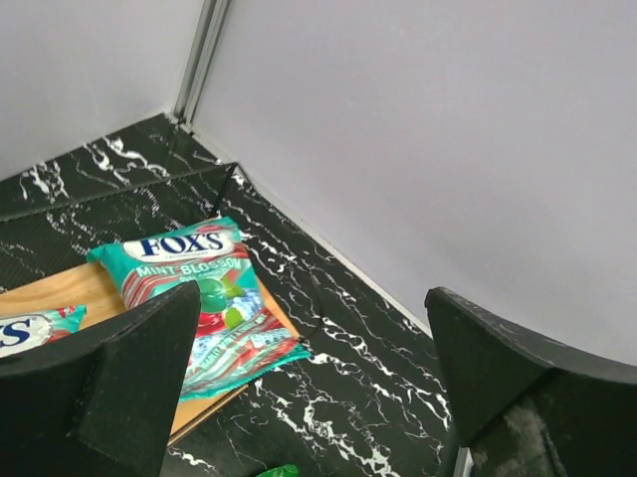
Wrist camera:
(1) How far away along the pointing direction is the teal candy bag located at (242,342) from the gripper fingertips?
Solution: Estimated 5.4 cm.
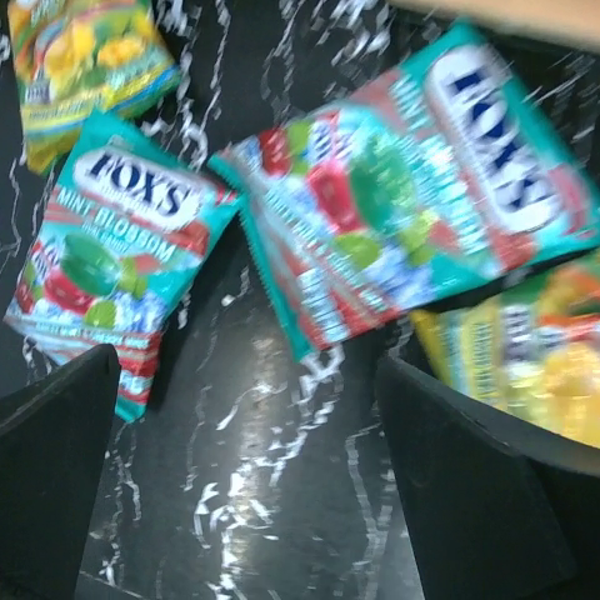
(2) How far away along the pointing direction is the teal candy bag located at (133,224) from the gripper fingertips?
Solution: Estimated 14.5 cm.
